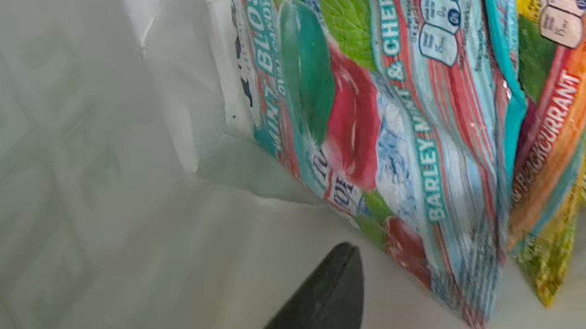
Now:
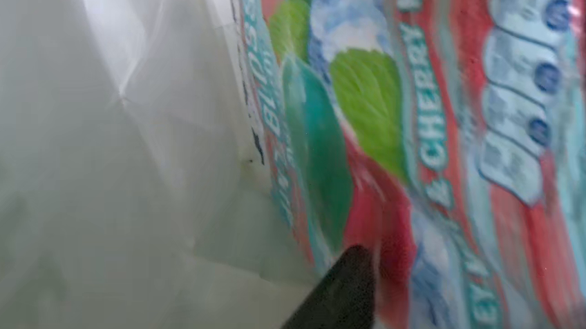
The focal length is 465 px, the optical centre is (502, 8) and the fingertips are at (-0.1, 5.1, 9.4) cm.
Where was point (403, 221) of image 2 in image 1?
[372, 104]
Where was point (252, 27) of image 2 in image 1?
out of view
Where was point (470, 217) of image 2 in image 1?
[416, 84]
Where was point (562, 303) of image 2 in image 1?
[475, 132]
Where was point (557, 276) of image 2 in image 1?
[470, 112]
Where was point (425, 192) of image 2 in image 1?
[387, 74]
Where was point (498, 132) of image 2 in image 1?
[431, 24]
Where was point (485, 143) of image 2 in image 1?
[424, 33]
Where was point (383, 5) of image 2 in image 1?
out of view
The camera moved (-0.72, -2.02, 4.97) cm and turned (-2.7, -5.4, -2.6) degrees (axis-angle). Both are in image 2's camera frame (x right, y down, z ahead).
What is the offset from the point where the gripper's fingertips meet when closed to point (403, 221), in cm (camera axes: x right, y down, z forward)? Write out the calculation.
Same point in image 1: (372, 104)
Lens distortion: small
Corrected for the turn = (372, 104) rotated by (2.7, 5.4, 2.6) degrees = (415, 75)
Parallax in y = 75 - 221 = -146 px
Pixels from centre = 75 - 8 = 67 px
Depth = (focal length · move down - pixels from centre · move ahead) / parallax = (465 · (-2.02) - 67 · 4.97) / (-146) = (-939.3 - 332.99) / (-146) = -1272.29 / (-146) = 8.7 cm
Right of the camera ≈ -1.8 cm
Down from the camera ≈ 3.7 cm
From the fingertips = (right, down, depth) - fingertips = (-1.8, 3.7, 8.7) - (-0.1, 5.1, 9.4) = (-1.7, -1.4, -0.7) cm
Between the fingers? maybe
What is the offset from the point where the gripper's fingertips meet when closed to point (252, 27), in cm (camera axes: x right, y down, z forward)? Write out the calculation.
Same point in image 1: out of view, so can't triangulate
Estimated depth ≈ 12.2 cm
Right of the camera = (x - centre x) · depth / focal length = (252 - 502) · 12.2 / 465 = -6.6 cm
Down from the camera = (y - centre y) · depth / focal length = (27 - 8) · 12.2 / 465 = 0.5 cm
From the fingertips = (right, down, depth) - fingertips = (-6.6, 0.5, 12.2) - (-0.1, 5.1, 9.4) = (-6.5, -4.6, 2.8) cm
Between the fingers? no
